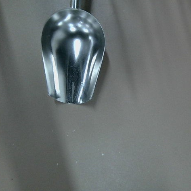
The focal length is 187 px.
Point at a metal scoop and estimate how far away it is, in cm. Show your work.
Position in the image: (72, 61)
Edge pixels: (42, 50), (104, 50)
Size in pixels = 104 - 42 = 62 px
True size ≈ 9.3 cm
Distance from the camera = focal length · true size / size in pixels = 187 · 9.3 / 62 = 28.1 cm
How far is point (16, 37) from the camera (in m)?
0.31
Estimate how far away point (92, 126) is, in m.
0.32
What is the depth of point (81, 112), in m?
0.32
